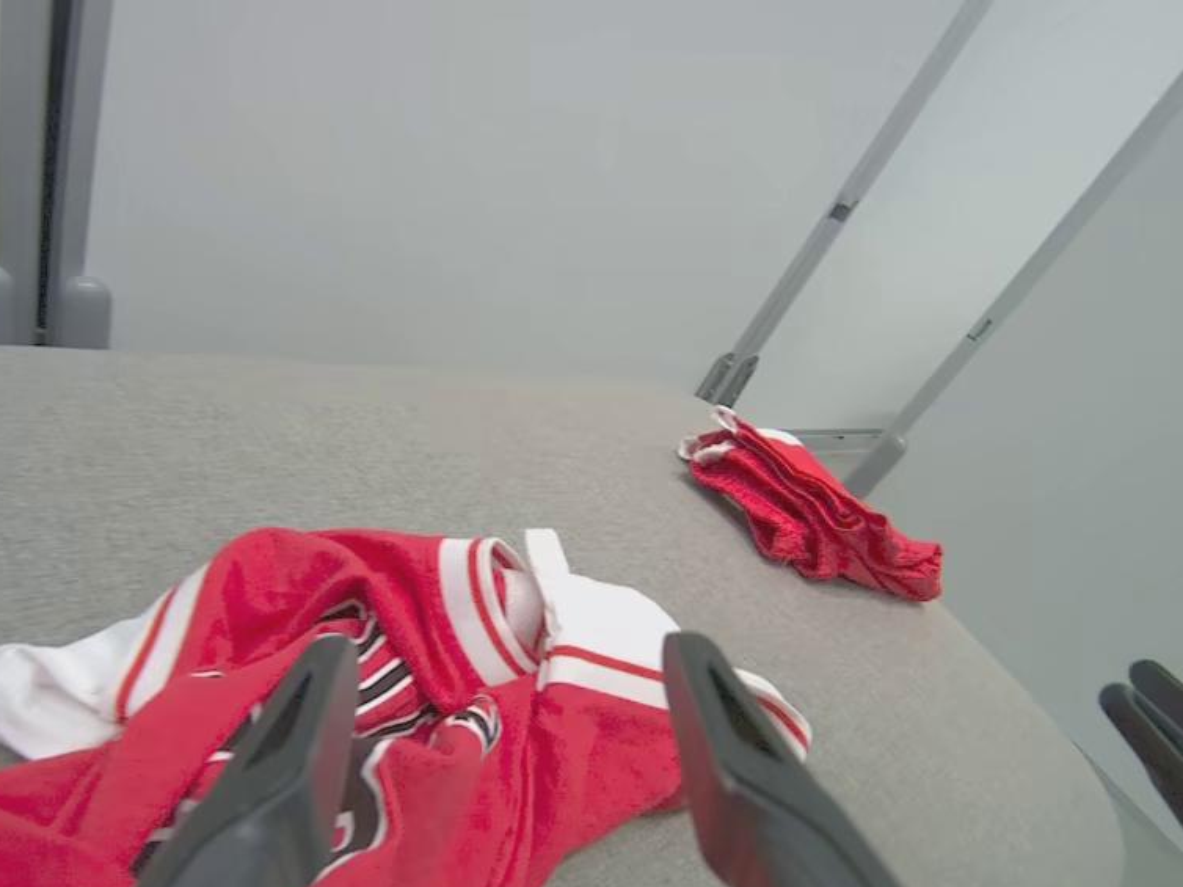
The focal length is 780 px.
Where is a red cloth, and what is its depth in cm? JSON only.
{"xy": [819, 531], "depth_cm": 47.8}
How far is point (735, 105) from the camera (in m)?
0.89
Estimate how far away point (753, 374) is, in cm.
138.0
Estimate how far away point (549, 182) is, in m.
0.82
